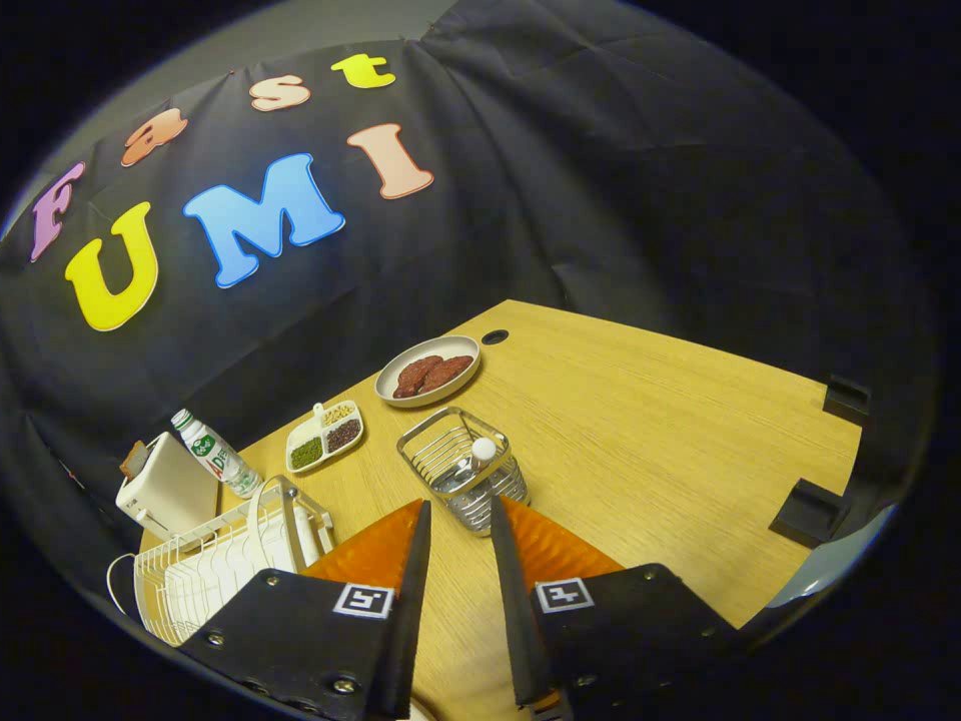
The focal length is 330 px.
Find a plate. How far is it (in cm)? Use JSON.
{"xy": [447, 346], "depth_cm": 62.9}
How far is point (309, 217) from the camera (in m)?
0.660
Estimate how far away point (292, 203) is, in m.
0.626
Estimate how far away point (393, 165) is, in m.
0.714
